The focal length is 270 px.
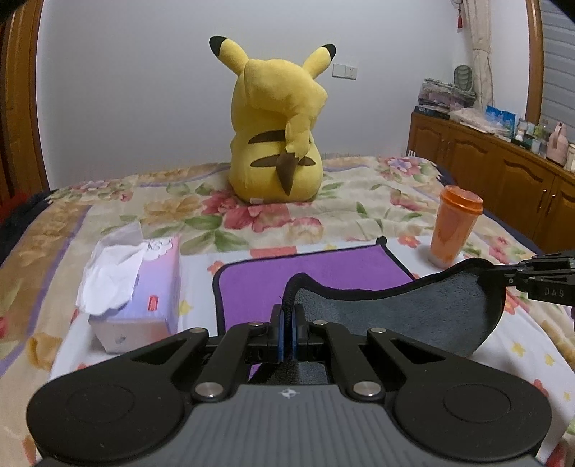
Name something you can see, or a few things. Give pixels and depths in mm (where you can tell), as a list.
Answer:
- yellow plush toy (277,144): 570 mm
- towel (316,273)
- floral bed (359,201): 677 mm
- orange cup (455,226): 382 mm
- tissue box (140,298): 238 mm
- grey underside (413,316)

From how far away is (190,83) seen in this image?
1.205 m

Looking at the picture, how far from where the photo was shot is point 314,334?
0.106m

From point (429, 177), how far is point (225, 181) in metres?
0.756

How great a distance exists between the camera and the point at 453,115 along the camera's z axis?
1.314 meters

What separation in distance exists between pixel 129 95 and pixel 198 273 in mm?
1399

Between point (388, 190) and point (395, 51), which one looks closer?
point (388, 190)

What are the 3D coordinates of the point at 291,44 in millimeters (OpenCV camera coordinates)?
(8, -1193, 1231)

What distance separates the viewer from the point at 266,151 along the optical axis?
1.880 feet

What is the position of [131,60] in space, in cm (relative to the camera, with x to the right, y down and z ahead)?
(-88.1, -104.6, 100.4)

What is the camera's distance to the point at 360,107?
1564mm

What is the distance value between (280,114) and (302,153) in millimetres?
102

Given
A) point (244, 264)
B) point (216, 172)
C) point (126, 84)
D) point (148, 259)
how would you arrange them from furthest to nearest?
point (126, 84), point (216, 172), point (244, 264), point (148, 259)

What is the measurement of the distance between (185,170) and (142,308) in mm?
681

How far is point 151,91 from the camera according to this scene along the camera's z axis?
1155 millimetres

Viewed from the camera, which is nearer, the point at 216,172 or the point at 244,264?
the point at 244,264

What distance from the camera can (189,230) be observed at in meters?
0.515

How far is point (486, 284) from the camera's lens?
0.718ft
